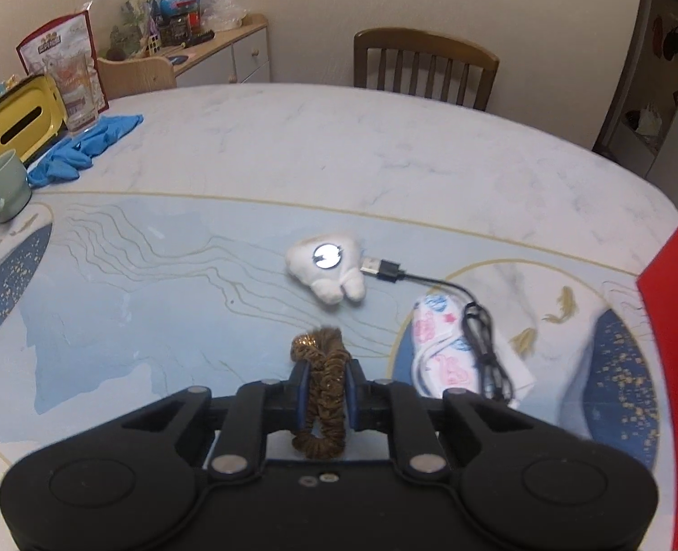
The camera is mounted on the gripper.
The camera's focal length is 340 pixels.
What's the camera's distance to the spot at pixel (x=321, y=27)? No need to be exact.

874 millimeters

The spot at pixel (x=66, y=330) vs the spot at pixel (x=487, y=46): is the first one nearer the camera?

yes

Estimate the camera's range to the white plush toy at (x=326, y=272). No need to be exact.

219 millimeters

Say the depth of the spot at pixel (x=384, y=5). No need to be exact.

787 millimeters

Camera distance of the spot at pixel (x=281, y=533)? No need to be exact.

41 millimeters

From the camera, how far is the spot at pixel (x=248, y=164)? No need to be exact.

328 millimeters

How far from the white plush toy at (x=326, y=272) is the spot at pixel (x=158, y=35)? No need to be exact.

973 millimeters

